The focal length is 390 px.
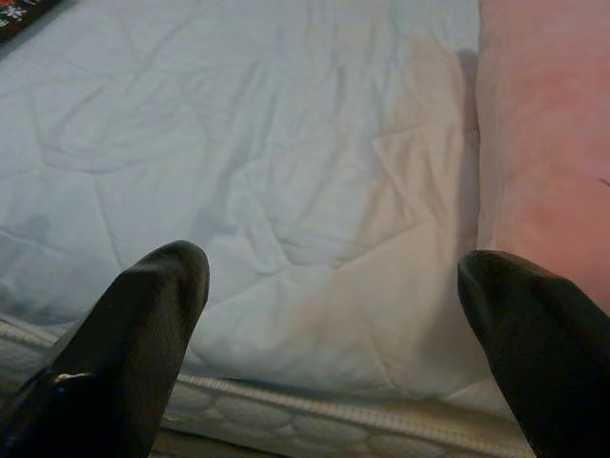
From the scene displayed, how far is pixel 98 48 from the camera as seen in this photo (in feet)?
1.19

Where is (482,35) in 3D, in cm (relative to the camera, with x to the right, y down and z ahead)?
(18.7, -20.1, 40.5)

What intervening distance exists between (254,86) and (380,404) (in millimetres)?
303

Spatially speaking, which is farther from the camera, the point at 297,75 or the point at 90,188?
the point at 297,75

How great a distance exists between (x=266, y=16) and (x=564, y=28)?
0.30 m

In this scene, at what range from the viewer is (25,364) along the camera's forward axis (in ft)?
1.04

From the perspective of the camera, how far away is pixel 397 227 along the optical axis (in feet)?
1.03

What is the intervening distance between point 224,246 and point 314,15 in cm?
34.5

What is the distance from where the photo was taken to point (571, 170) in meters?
0.22

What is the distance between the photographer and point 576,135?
233mm

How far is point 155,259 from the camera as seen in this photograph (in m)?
0.09

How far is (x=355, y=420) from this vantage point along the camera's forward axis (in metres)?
0.31

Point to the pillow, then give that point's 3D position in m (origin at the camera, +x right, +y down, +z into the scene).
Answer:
(544, 143), at (0.150, -0.053, 0.241)

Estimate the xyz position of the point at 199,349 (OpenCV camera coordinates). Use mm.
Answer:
(-73, 85, 274)

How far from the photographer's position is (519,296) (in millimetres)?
78

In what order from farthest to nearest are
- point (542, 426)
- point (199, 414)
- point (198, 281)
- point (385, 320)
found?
1. point (199, 414)
2. point (385, 320)
3. point (198, 281)
4. point (542, 426)

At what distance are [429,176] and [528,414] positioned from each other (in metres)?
0.30

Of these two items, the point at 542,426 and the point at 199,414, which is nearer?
the point at 542,426
